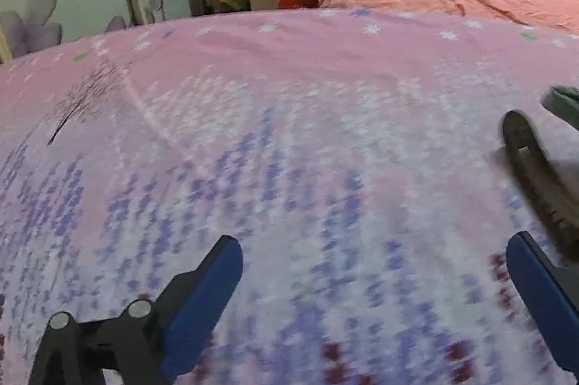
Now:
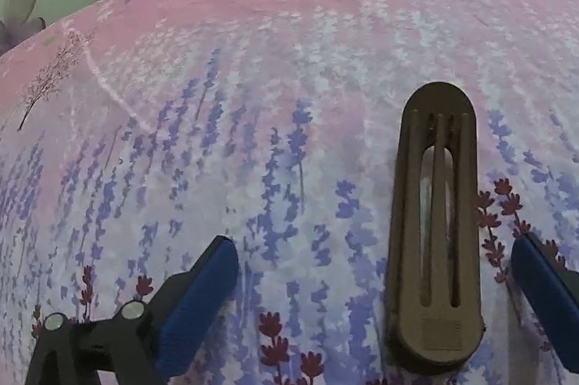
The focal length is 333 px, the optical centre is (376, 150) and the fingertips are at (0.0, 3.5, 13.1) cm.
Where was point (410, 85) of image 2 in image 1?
[443, 163]
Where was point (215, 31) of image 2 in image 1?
[265, 89]
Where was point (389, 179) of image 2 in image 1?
[428, 240]
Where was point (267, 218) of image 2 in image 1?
[329, 266]
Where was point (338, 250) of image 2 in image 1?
[389, 294]
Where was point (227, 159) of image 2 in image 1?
[289, 213]
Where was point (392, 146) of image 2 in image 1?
[430, 213]
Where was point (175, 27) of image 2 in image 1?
[223, 76]
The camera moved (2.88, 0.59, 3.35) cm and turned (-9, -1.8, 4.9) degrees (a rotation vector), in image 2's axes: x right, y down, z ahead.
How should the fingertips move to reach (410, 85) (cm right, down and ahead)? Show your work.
In image 1: (443, 163)
Lens distortion: small
Corrected for the turn = (443, 163) rotated by (9, 1.8, -4.9) degrees = (453, 104)
Shift in x = 453 − 410 = 43 px
Pixels from centre = 453 − 376 = 77 px
Depth = (focal length × move right − pixels from centre × move ahead) / shift = (333 × 2.88 − 77 × 3.35) / 43 = (959.04 − 257.95) / 43 = 701.09 / 43 = 16.3 cm
Right of the camera = (x − centre x) × depth / focal length = (410 − 376) × 16.3 / 333 = 1.7 cm
Down from the camera = (y − centre y) × depth / focal length = (85 − 150) × 16.3 / 333 = -3.2 cm
From the fingertips = (right, down, depth) − fingertips = (1.7, -3.2, 16.3) − (0.0, 3.5, 13.1) = (1.7, -6.7, 3.2) cm
Between the fingers? no
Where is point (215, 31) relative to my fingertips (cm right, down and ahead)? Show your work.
In image 1: (265, 89)
Lens distortion: too large to triangulate
Depth by eye ≈ 20.0 cm
Right of the camera ≈ -11.1 cm
Down from the camera ≈ -8.2 cm
From the fingertips = (right, down, depth) − fingertips = (-11.1, -8.2, 20.0) − (0.0, 3.5, 13.1) = (-11.1, -11.7, 6.9) cm
Between the fingers? no
